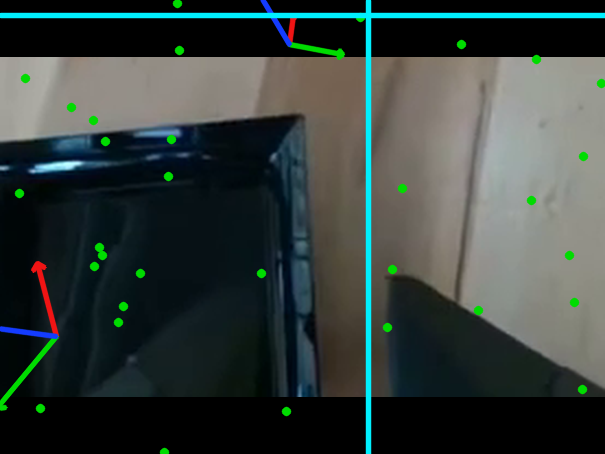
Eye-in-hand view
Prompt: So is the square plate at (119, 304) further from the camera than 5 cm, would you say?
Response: Yes.

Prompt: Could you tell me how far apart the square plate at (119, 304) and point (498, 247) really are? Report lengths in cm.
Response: 6.7 cm.

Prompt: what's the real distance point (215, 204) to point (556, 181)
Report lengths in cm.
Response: 6.1 cm.

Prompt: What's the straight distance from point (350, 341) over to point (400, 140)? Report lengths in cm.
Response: 3.8 cm.

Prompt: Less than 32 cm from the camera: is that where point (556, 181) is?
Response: Yes.

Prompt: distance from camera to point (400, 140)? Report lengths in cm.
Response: 13.4 cm.

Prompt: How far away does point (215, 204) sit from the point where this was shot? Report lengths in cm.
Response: 12.0 cm.

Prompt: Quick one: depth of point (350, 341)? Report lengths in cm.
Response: 12.8 cm.

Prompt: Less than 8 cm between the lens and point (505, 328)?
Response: No.

